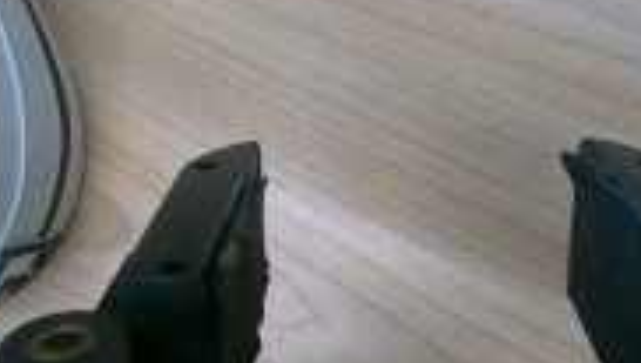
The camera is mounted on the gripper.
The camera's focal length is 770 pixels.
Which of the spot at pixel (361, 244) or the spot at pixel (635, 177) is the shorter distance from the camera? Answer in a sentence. In the depth comparison of the spot at pixel (361, 244) and the spot at pixel (635, 177), the closer one is the spot at pixel (635, 177).
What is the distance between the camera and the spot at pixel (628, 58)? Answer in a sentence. Judging by eye, the spot at pixel (628, 58) is 131 millimetres from the camera.
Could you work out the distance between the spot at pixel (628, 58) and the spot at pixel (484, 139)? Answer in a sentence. The estimated distance from the spot at pixel (484, 139) to the spot at pixel (628, 58) is 29 millimetres.
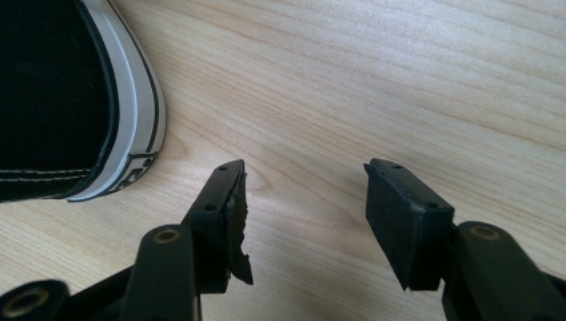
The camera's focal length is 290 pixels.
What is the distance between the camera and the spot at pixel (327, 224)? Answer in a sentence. Judging by eye, the spot at pixel (327, 224) is 122 millimetres from the camera.
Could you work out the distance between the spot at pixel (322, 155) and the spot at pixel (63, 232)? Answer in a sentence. The estimated distance from the spot at pixel (63, 232) to the spot at pixel (322, 155) is 129 millimetres.
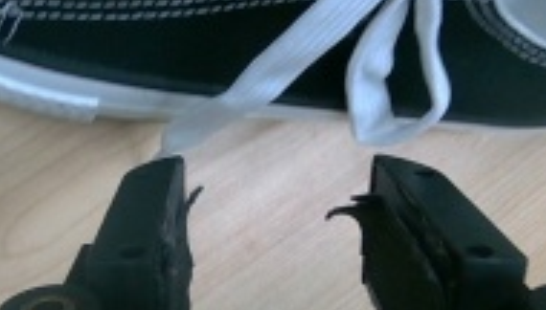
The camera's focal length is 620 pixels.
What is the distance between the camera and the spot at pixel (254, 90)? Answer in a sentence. Judging by eye, the spot at pixel (254, 90) is 154 millimetres from the camera.
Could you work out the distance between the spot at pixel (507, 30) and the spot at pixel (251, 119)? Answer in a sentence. The estimated distance from the spot at pixel (251, 119) to the spot at pixel (507, 30) is 75 millimetres.
